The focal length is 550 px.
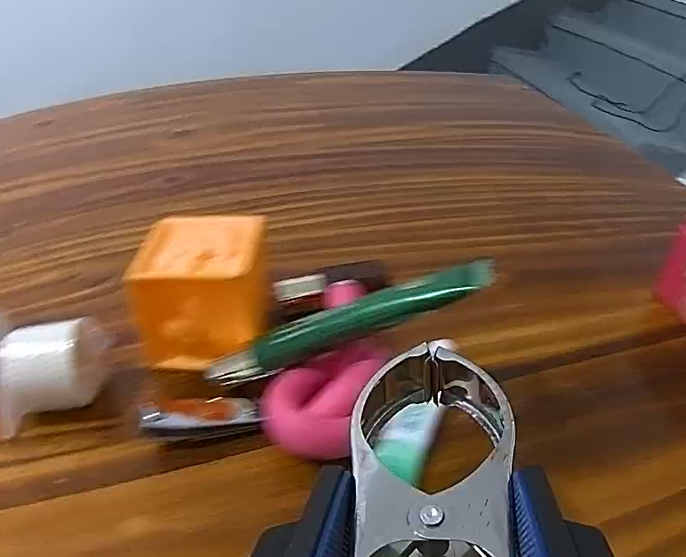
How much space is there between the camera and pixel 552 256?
1.142 feet

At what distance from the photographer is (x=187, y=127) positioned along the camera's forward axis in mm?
536

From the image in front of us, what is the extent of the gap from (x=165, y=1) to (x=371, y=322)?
1.773 meters

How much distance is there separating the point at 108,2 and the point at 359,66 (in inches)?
35.93

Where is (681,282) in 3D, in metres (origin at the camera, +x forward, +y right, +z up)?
(0.291, 0.207, 0.002)

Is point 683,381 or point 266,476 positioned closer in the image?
point 266,476

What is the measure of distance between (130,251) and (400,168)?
0.231 metres

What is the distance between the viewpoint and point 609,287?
0.321 metres

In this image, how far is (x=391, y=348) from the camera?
27.0cm

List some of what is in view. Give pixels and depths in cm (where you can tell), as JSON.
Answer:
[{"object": "green pen", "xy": [370, 314], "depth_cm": 21.1}, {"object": "metal spring clamp", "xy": [432, 470], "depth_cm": 20.9}, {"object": "white thread spool", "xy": [41, 372]}, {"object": "pink ring", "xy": [312, 408]}, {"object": "orange cube", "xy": [197, 292], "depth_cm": 23.2}]

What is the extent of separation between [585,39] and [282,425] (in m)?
1.893

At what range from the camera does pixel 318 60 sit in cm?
181.2

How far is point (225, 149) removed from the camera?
484 millimetres

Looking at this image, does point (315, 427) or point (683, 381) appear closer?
point (315, 427)

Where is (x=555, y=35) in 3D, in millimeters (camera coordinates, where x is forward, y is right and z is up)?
(1811, 756, 938)

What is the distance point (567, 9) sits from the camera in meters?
1.810

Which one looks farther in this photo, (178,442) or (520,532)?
(178,442)

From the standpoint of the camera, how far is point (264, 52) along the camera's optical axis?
5.770 feet
